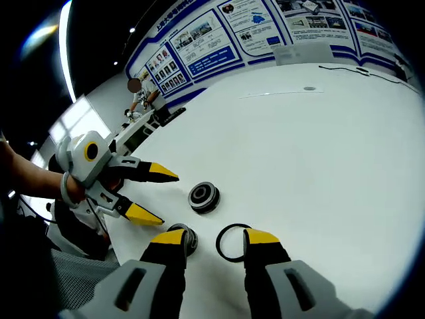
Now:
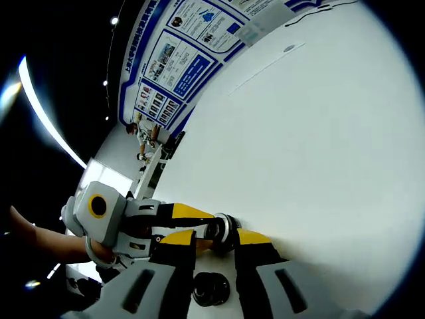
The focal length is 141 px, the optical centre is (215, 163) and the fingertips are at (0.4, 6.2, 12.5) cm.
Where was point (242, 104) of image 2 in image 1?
[248, 113]
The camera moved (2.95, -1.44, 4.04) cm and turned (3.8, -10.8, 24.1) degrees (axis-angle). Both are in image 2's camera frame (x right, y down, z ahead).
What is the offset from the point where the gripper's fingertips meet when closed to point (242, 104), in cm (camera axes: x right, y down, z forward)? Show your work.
In image 1: (248, 113)
Lens distortion: too large to triangulate
Depth ≈ 28.9 cm
Right of the camera ≈ 6.1 cm
Down from the camera ≈ -13.2 cm
Offset = (right, down, depth) - fingertips = (6.1, -13.2, 28.9) - (0.4, 6.2, 12.5) = (5.7, -19.4, 16.4) cm
Would the fingertips close on that exact spot? no
